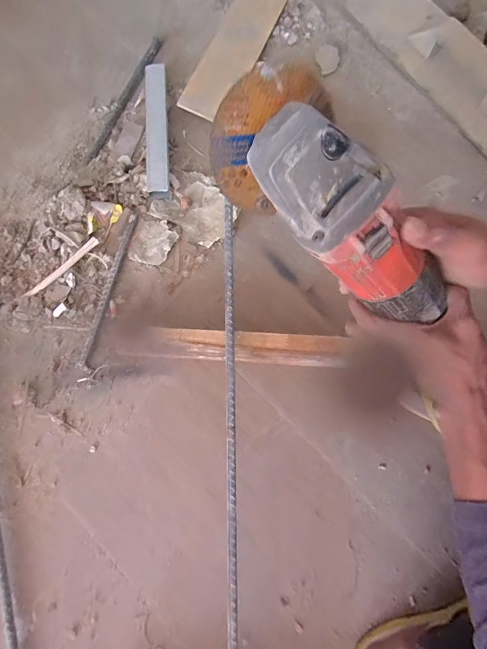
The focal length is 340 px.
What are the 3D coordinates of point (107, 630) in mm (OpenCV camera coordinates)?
(-174, 390, 431)

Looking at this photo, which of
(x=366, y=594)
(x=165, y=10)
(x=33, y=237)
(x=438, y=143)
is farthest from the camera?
(x=165, y=10)

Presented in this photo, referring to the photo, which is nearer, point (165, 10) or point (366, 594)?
point (366, 594)

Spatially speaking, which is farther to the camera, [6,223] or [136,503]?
[6,223]

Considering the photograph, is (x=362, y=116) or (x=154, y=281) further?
(x=362, y=116)

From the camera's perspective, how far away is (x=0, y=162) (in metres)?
0.595

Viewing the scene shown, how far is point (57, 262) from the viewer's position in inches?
21.13

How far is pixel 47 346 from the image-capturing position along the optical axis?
0.518m

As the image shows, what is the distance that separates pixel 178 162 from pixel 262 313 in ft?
1.004

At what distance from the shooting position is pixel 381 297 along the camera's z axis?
266mm

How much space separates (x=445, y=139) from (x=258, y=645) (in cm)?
83.0

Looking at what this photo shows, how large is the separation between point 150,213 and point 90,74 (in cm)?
32.9

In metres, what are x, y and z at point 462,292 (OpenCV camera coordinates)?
(0.195, -0.028, 0.301)

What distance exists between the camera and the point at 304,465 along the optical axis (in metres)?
0.481

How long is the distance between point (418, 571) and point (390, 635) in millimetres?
81

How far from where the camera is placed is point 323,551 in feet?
1.484

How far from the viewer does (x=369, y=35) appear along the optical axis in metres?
0.640

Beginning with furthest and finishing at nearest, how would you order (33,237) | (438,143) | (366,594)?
(438,143), (33,237), (366,594)

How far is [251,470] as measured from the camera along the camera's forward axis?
1.576ft

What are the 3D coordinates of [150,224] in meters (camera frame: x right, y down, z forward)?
(-0.155, -0.166, 0.561)

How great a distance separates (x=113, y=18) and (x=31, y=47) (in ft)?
0.569

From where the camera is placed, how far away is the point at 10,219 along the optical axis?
55.6 cm

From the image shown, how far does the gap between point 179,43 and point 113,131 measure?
0.245 meters
